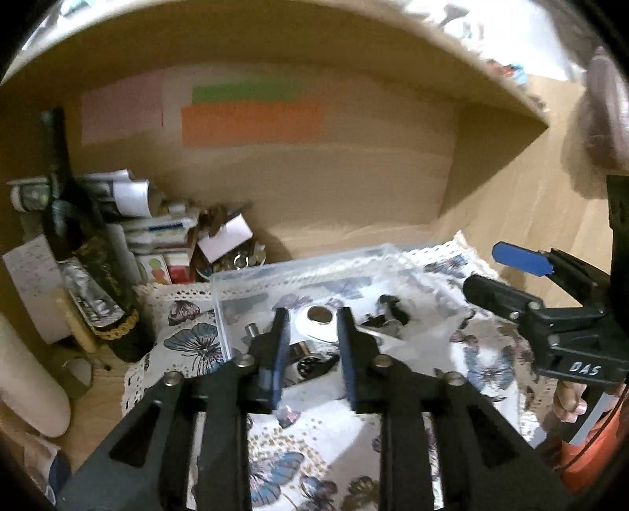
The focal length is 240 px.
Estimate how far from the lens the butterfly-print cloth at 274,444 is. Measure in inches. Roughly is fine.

approx. 7 in

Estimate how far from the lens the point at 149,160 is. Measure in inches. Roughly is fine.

approx. 11 in

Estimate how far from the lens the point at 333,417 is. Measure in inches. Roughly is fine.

approx. 8 in

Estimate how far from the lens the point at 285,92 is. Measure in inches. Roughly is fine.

approx. 11 in

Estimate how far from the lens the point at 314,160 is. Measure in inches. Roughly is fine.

approx. 14 in

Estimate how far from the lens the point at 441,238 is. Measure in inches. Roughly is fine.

approx. 20 in

